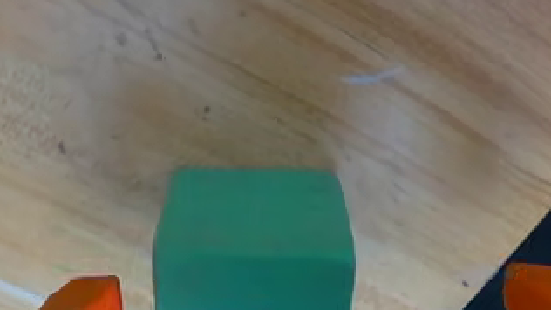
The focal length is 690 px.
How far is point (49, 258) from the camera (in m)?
0.181
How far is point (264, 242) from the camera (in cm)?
13.8
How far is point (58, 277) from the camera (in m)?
0.184
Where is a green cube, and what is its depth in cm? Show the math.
Pixel: (253, 244)
Edges: (156, 288), (353, 288)
Size in the image = 353 − 156 = 197 px
Physical size ≈ 3.9 cm
Distance from the camera = focal length × physical size / size in the image = 690 × 3.9 / 197 = 13.7 cm
